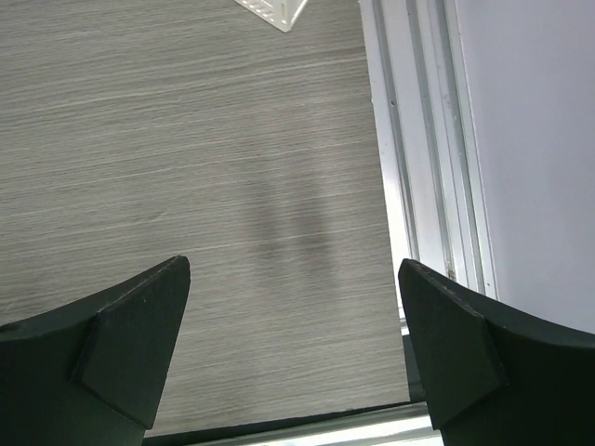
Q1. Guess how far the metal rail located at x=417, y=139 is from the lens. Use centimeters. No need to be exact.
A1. Measured from the camera, the metal rail located at x=417, y=139 is 32 centimeters away.

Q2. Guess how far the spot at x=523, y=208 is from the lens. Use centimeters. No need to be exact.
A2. Measured from the camera, the spot at x=523, y=208 is 30 centimeters away.

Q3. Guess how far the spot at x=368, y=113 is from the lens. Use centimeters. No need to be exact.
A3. Measured from the camera, the spot at x=368, y=113 is 30 centimeters away.

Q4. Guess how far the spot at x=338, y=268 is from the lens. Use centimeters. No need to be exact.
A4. Measured from the camera, the spot at x=338, y=268 is 30 centimeters away.

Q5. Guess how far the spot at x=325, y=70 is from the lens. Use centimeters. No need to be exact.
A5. Measured from the camera, the spot at x=325, y=70 is 30 centimeters away.

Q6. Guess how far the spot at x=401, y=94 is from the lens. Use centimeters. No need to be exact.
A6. Measured from the camera, the spot at x=401, y=94 is 32 centimeters away.

